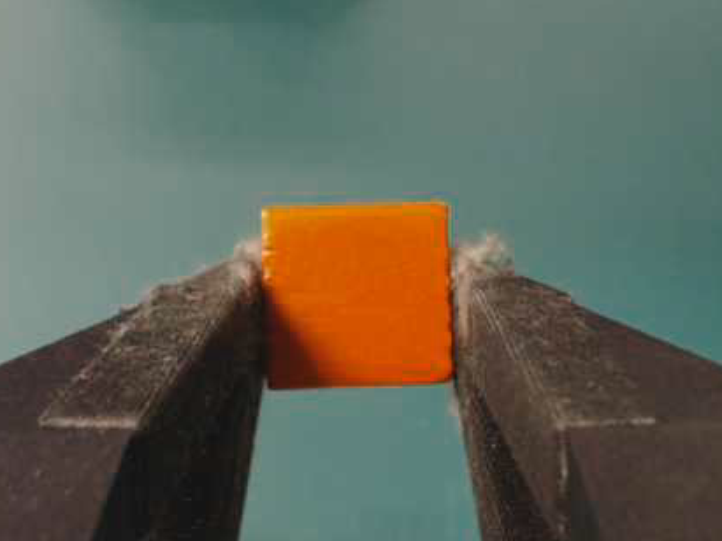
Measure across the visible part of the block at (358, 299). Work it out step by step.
True size ≈ 2.5 cm
Edge pixels: (356, 205), (360, 387)
Apparent size = √((360 - 356)² + (387 - 205)²) = 182 px
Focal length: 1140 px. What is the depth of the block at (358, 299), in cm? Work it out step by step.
Depth = focal length · true size / apparent size = 1140 · 2.5 / 182 = 15.7 cm
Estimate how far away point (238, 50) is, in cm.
36.4
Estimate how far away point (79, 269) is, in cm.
33.1
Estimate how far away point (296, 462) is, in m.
0.31
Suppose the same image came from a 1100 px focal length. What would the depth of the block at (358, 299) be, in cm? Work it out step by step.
Depth = focal length · true size / apparent size = 1100 · 2.5 / 182 = 15.1 cm
